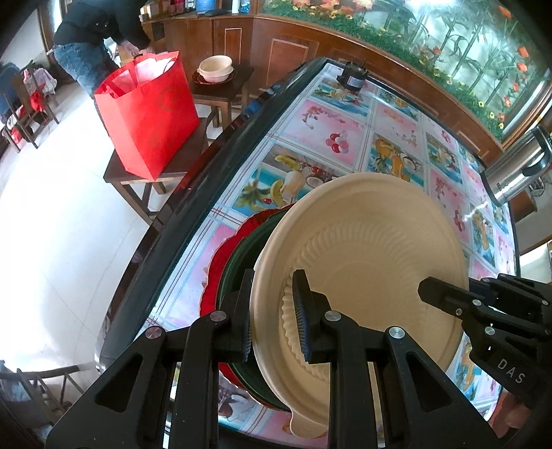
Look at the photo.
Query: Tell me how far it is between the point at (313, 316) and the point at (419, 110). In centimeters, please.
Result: approx. 64.1 cm
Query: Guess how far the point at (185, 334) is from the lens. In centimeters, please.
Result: approx. 7.1 cm
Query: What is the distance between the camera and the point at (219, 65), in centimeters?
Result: approx. 71.1 cm
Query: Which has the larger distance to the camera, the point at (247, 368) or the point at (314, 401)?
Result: the point at (247, 368)
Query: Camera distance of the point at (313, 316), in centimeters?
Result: approx. 7.9 cm
